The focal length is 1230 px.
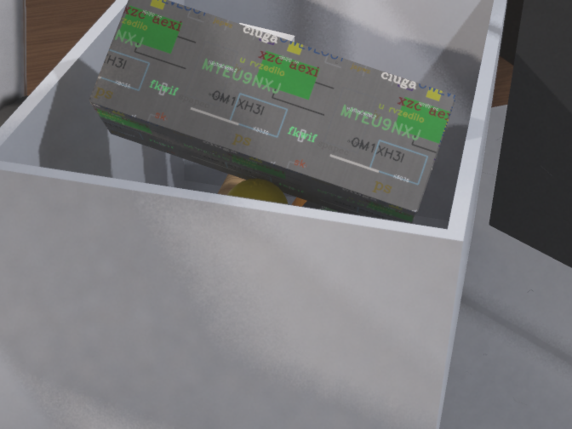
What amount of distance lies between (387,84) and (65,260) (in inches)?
7.98

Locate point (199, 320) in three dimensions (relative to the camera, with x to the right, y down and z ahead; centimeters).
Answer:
(-4.7, 5.7, 66.2)

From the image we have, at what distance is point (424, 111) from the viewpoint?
0.686 m

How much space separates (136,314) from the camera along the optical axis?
669 mm

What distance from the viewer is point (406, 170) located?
26.77 inches

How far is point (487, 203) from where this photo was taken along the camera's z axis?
1.061m

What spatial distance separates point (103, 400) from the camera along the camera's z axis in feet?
2.321

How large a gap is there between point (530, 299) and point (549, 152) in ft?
0.526

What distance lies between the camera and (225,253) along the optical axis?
2.084 ft

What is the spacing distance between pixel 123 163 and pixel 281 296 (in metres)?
0.280

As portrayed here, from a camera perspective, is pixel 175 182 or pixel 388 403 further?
pixel 175 182

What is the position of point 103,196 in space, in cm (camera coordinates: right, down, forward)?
(-9.4, -0.9, 63.4)

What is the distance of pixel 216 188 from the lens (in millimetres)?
1056

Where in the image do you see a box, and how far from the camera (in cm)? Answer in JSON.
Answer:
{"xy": [271, 110], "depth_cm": 68.8}

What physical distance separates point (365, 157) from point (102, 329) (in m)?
0.174

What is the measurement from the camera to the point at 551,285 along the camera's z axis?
95.9cm
